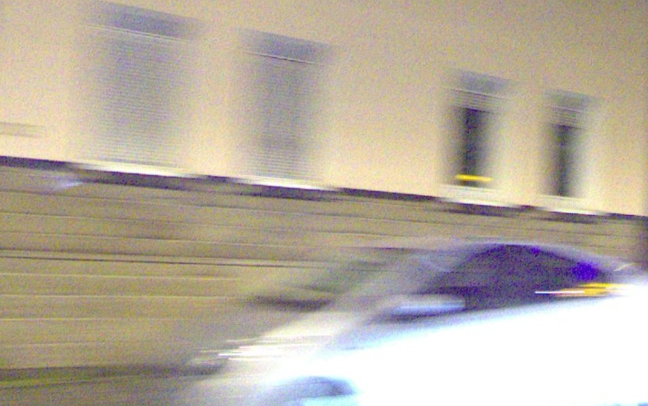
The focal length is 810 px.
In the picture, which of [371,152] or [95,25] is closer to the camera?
[95,25]

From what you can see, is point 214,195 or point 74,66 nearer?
point 74,66

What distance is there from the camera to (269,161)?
369 inches

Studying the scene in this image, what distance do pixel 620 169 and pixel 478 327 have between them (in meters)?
7.08

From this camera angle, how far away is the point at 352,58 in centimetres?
960

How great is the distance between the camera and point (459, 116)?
36.3ft

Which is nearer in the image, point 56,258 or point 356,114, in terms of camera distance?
point 56,258

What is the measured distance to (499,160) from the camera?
10768 millimetres

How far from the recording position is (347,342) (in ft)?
16.8

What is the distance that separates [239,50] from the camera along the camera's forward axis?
8983 mm

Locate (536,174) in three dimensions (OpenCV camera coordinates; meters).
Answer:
(2.89, -0.37, 10.88)

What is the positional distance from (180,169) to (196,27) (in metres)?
1.44

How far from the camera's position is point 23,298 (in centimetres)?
792

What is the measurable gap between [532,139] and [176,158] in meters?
4.88

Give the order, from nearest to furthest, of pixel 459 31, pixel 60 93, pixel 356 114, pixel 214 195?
1. pixel 60 93
2. pixel 214 195
3. pixel 356 114
4. pixel 459 31

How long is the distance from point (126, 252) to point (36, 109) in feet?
5.22

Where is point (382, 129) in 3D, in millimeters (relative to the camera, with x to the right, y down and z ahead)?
(720, -848, 9787)

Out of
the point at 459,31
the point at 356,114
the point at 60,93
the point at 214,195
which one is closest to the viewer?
the point at 60,93

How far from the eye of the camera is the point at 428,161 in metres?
10.1

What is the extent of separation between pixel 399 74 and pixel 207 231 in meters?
3.04

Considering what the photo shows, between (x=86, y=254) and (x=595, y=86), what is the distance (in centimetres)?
733

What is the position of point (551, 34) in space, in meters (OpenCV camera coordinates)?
(3.16, -2.24, 11.13)

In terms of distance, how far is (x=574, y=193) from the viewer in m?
11.6
